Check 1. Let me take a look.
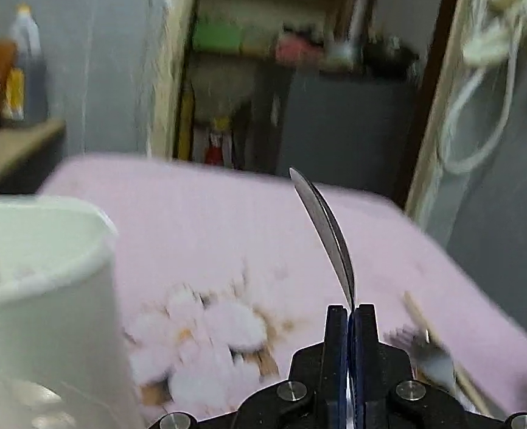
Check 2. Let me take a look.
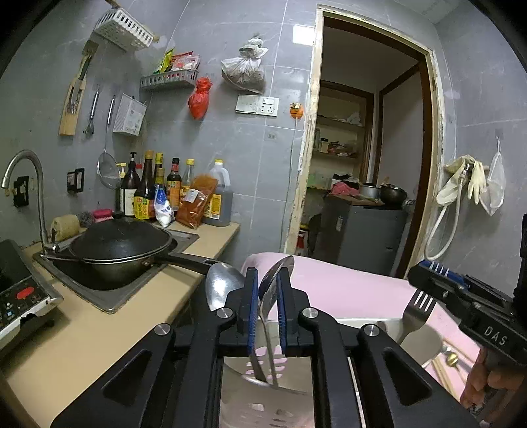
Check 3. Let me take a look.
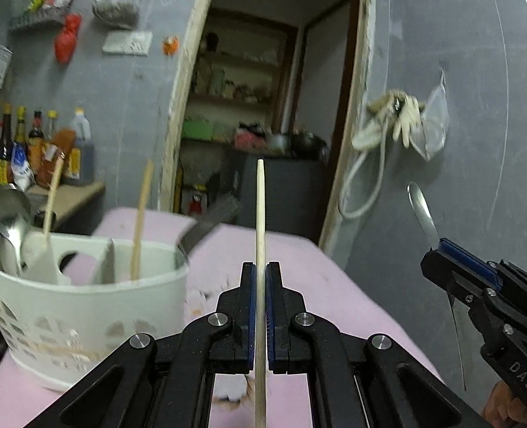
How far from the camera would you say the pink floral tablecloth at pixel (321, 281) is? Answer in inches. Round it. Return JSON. {"value_in": 16}
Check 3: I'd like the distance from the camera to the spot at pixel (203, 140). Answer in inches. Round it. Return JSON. {"value_in": 76}
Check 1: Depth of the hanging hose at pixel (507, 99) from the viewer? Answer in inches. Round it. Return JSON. {"value_in": 28}
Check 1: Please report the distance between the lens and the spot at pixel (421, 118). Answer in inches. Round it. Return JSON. {"value_in": 38}
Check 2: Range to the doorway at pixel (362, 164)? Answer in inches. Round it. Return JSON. {"value_in": 74}
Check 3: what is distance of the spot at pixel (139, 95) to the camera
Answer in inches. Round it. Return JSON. {"value_in": 28}
